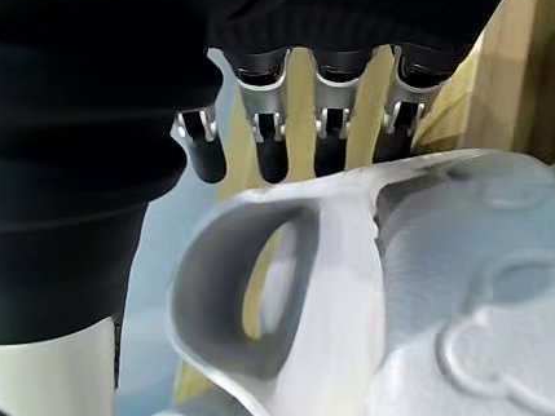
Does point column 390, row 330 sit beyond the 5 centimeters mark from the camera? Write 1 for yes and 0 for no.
1
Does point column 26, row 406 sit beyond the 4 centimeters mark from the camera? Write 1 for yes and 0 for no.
1
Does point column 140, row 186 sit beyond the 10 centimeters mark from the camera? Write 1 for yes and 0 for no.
0
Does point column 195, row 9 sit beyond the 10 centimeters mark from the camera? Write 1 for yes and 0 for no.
0
